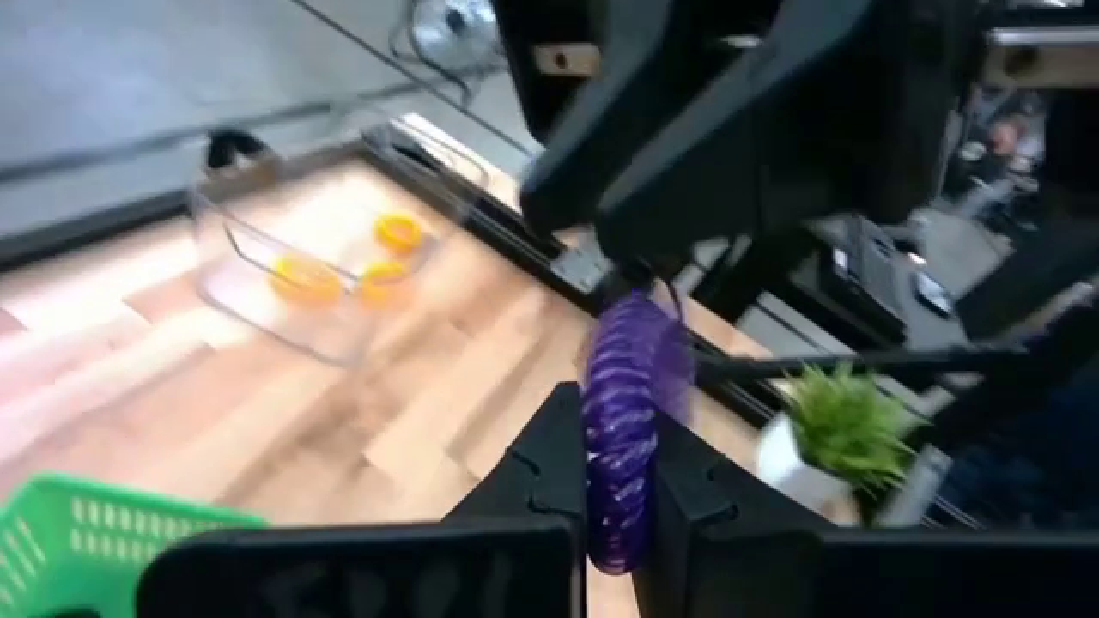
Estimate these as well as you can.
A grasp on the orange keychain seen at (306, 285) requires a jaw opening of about 0.061 m.
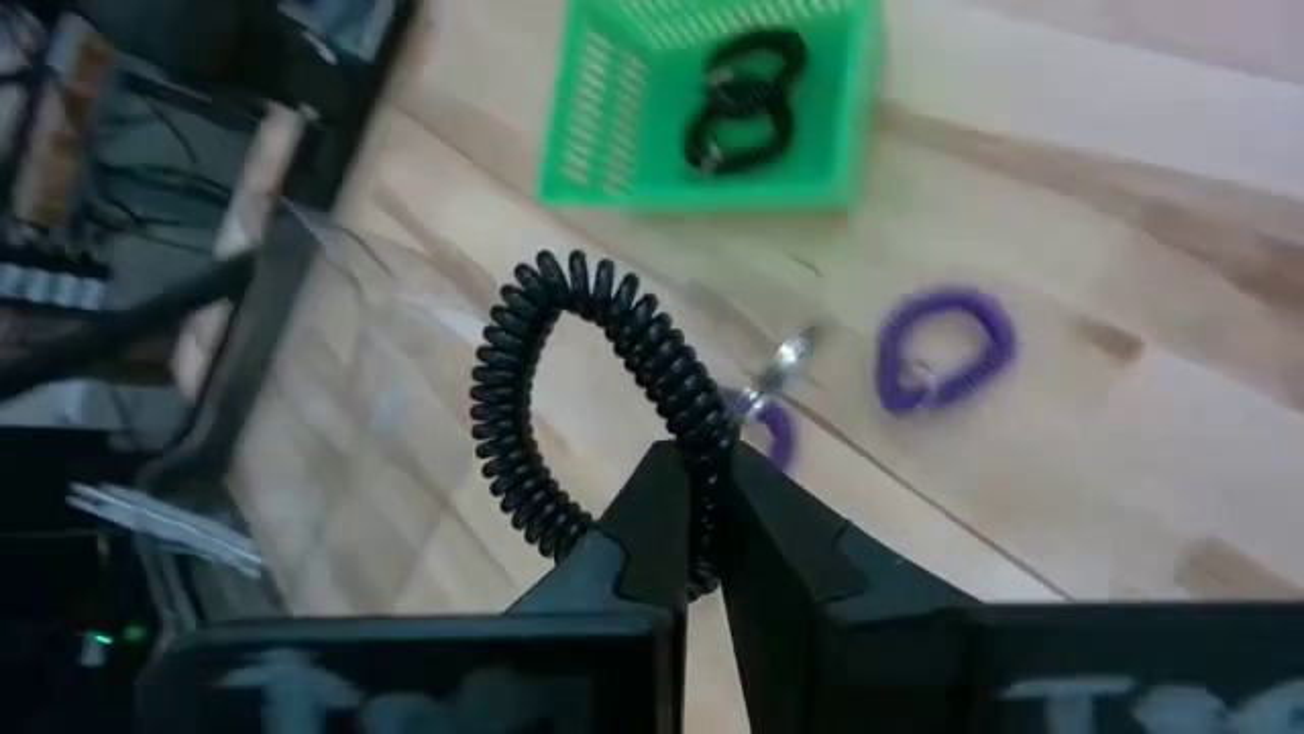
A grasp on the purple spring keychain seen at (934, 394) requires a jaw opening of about 0.049 m.
